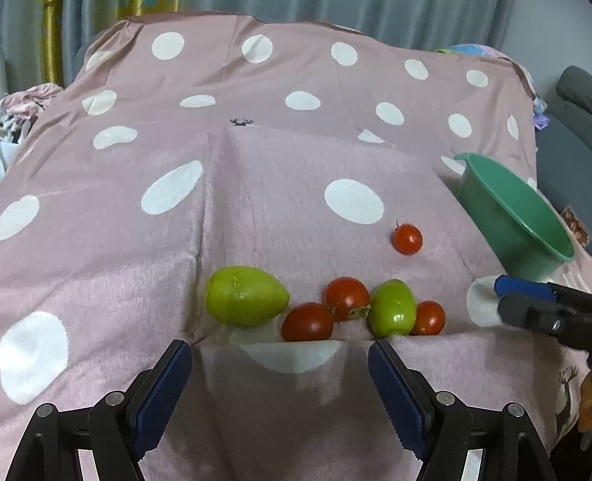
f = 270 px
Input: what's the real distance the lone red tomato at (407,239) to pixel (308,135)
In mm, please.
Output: Approximately 182 millimeters
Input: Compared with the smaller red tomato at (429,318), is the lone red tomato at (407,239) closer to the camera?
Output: No
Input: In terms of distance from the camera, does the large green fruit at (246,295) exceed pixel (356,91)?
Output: No
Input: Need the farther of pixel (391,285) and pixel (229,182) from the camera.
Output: Pixel (229,182)
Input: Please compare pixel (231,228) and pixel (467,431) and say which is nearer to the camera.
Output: Pixel (467,431)
